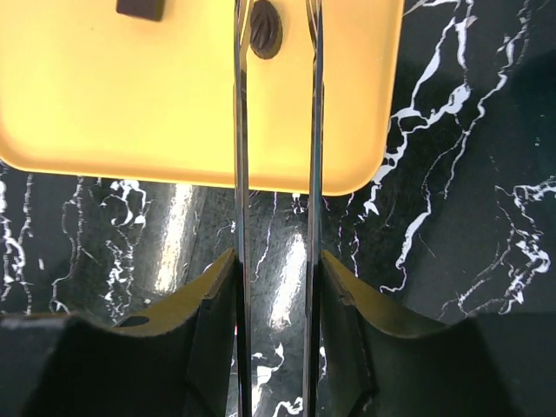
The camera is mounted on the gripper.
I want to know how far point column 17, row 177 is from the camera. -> 28.4 centimeters
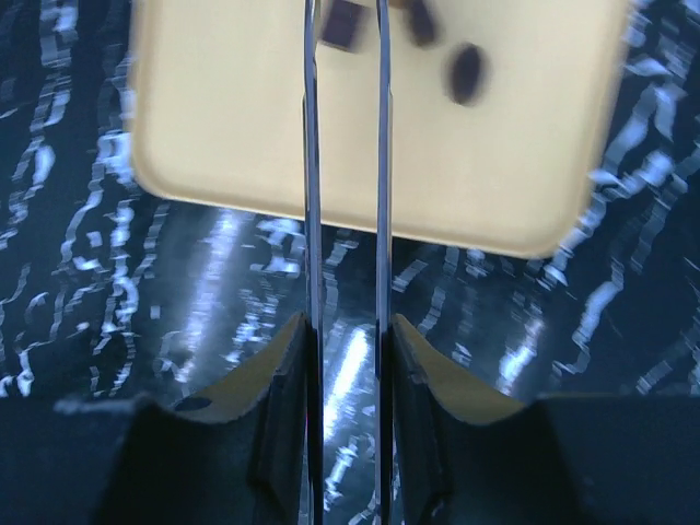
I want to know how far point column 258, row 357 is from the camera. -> 10.3 centimeters
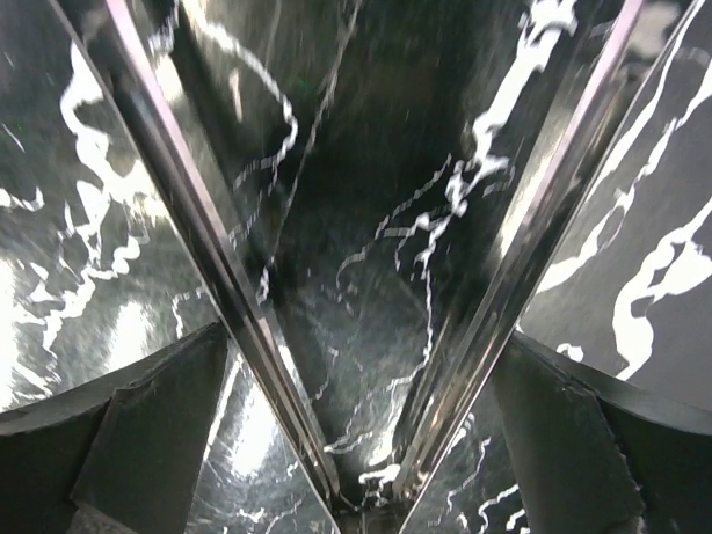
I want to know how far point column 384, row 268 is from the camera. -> 14.0 centimeters
